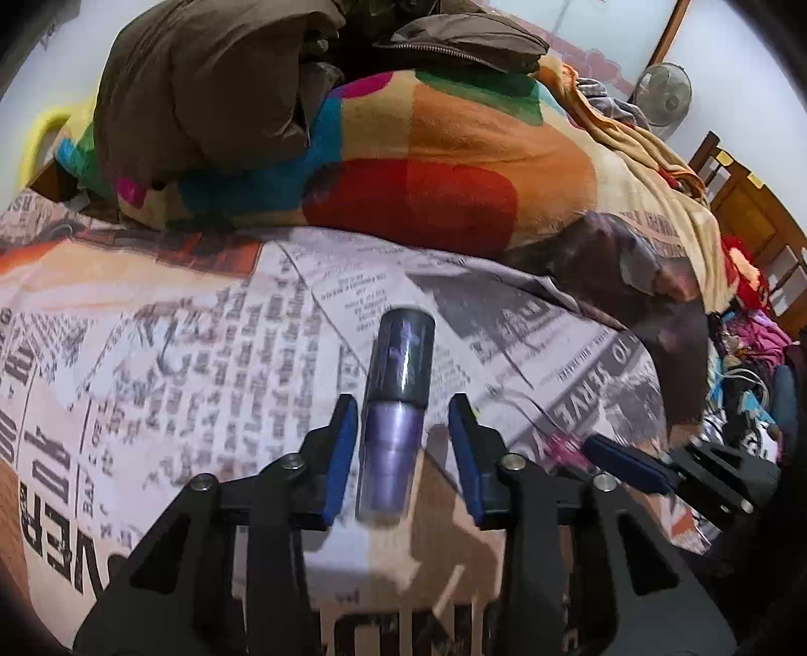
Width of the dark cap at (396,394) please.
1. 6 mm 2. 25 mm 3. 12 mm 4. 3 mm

2

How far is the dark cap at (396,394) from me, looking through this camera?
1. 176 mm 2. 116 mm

2

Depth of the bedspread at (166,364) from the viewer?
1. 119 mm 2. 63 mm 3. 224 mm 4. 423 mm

1

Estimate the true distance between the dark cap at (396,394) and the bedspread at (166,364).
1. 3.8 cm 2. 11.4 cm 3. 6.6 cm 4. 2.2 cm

2

